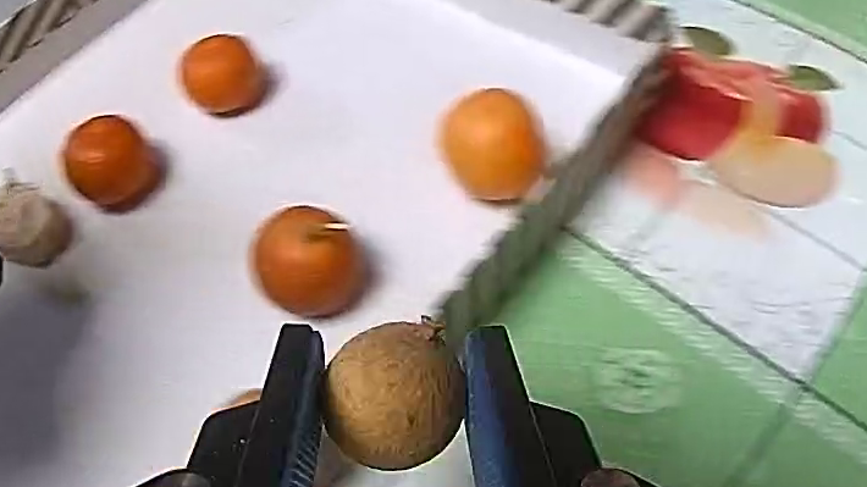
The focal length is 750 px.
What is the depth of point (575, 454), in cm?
8.6
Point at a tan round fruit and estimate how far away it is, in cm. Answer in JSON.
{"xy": [391, 380], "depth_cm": 11.0}
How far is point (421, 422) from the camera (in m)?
0.110
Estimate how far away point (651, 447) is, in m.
0.176
